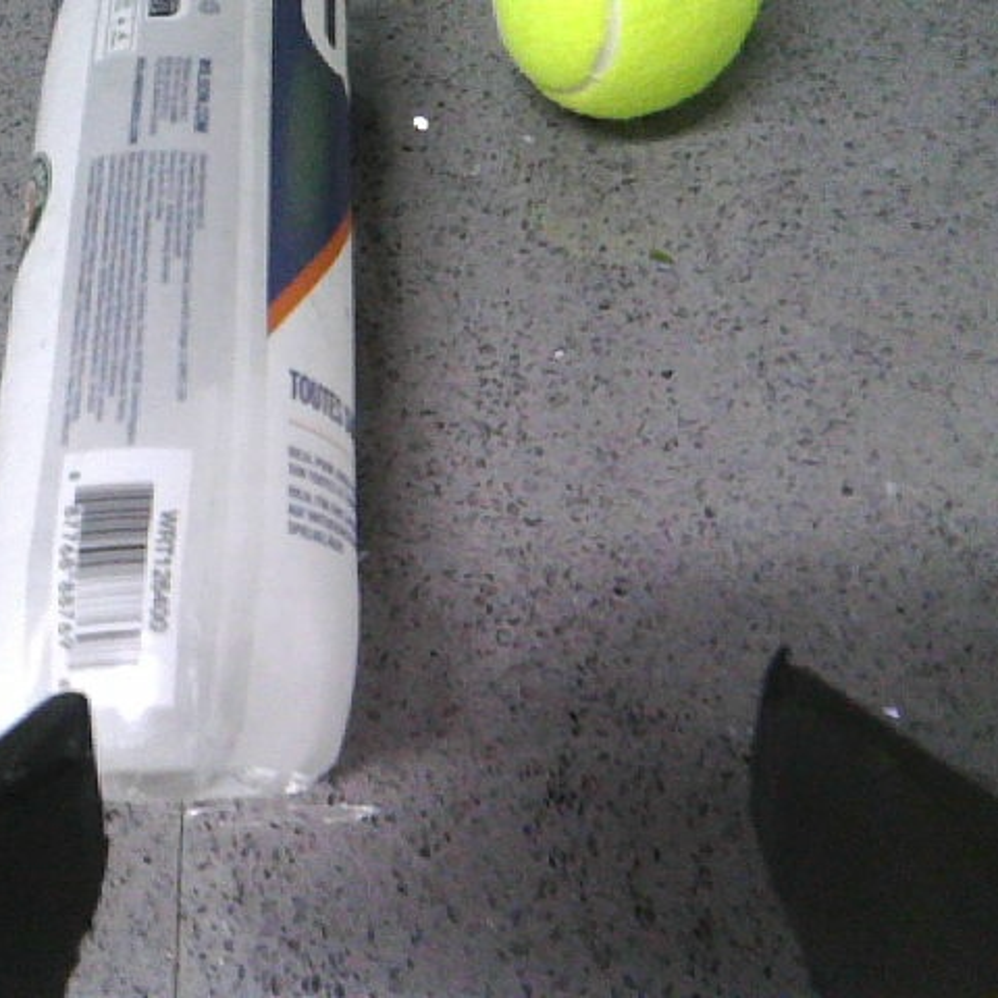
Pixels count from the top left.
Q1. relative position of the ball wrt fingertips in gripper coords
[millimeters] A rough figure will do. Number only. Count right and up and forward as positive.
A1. (43, 78, 164)

